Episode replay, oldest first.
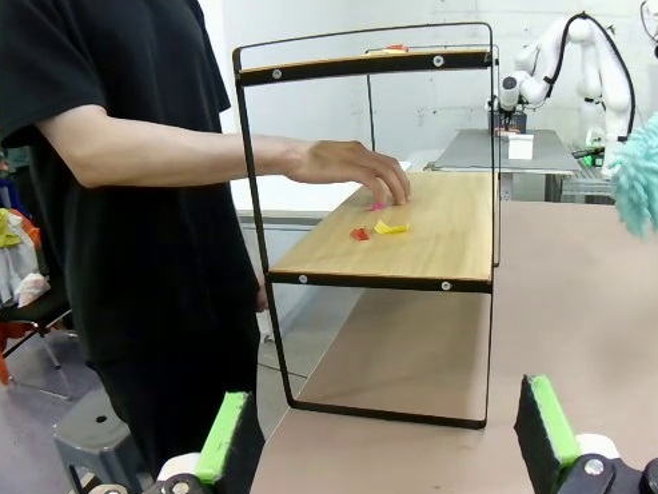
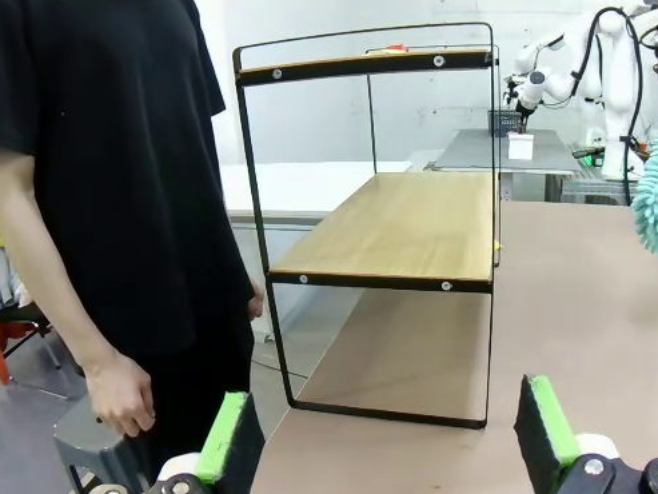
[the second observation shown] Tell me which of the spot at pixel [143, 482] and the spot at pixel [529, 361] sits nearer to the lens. spot at pixel [529, 361]
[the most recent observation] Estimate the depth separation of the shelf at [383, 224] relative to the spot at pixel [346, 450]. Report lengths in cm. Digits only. 10.0
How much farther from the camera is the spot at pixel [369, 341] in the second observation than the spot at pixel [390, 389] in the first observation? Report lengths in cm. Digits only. 9.8
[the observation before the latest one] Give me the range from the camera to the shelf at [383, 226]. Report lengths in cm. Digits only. 51.6
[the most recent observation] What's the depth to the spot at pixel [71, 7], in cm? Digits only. 50.0
